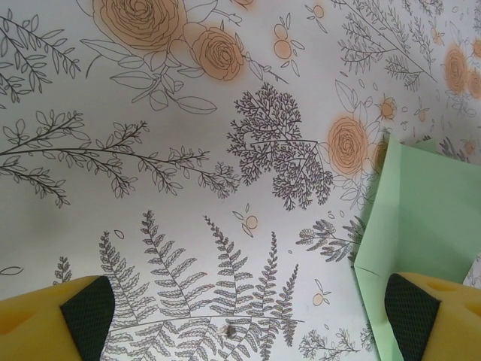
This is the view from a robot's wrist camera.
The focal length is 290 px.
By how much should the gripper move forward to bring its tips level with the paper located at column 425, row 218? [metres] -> About 0.122 metres along the axis.
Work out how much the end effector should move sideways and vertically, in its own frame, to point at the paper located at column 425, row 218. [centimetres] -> Go 13.9 centimetres to the right and 5.3 centimetres down.
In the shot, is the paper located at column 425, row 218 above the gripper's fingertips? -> Yes.
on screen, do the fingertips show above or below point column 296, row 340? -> In the photo, the fingertips are above point column 296, row 340.
